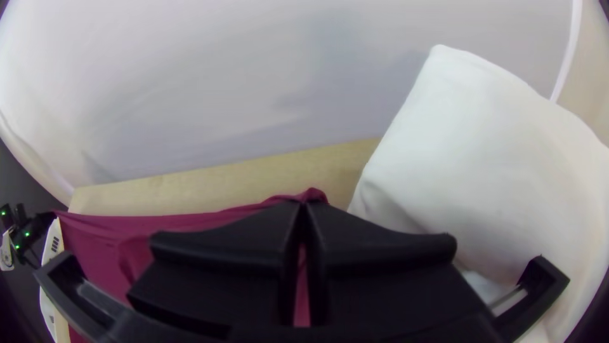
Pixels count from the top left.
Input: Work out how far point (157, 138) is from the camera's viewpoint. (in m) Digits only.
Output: 0.353
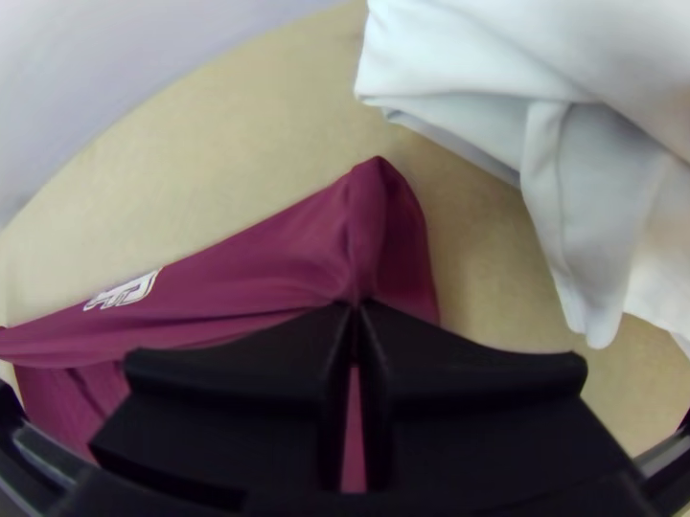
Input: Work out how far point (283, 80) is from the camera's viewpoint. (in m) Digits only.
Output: 0.194
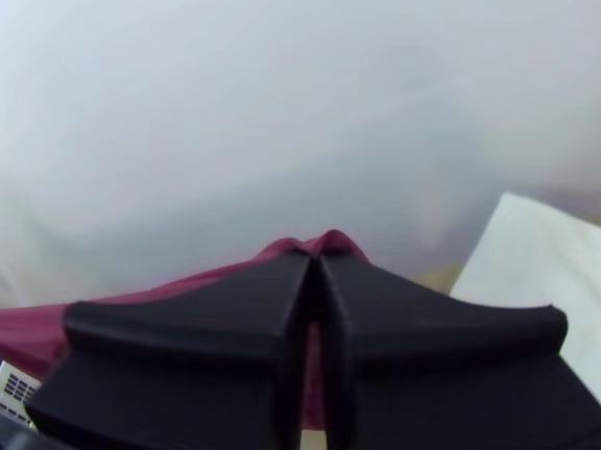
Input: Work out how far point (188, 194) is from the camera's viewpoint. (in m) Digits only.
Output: 0.536
